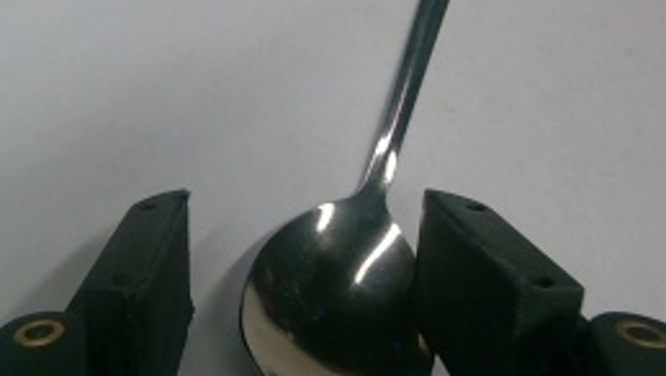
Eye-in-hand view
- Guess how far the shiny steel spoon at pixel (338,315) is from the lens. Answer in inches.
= 3.7
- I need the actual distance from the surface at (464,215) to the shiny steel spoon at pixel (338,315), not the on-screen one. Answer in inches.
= 1.0
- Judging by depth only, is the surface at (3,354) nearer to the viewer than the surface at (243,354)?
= yep
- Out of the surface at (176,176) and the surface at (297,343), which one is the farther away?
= surface at (176,176)
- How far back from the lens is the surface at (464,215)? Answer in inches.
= 3.5
